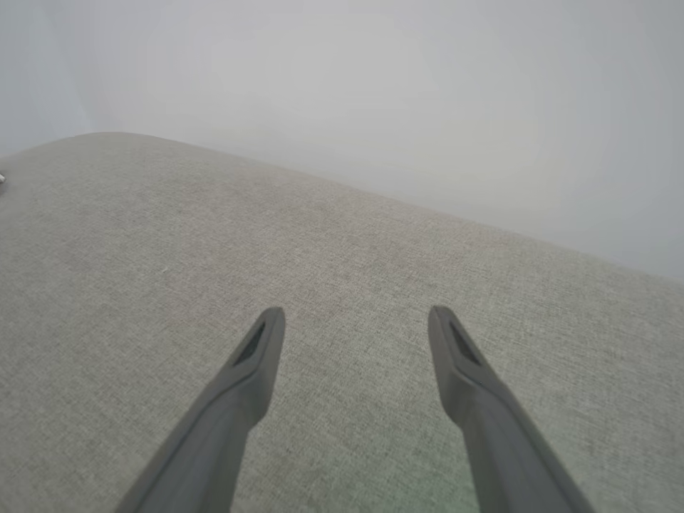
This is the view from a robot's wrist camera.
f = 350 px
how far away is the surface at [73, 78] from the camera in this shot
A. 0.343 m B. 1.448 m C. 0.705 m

C

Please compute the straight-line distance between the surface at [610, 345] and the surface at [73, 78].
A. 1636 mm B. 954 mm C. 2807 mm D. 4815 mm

B

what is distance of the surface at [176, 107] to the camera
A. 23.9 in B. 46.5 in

A

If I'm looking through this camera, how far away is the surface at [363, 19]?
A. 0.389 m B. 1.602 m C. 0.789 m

A

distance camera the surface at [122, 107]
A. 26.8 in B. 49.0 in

A

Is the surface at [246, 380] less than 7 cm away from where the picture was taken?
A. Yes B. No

B

